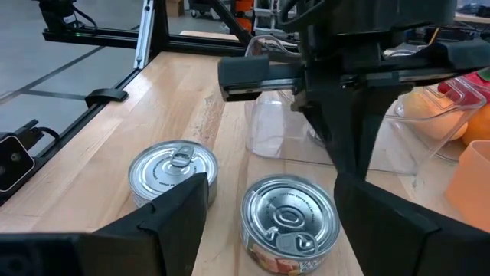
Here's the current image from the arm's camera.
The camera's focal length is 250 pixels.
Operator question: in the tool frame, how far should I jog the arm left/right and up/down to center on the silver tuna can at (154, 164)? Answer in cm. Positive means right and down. (-10.4, 5.7)
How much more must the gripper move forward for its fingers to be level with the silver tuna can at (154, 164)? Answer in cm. 13.1
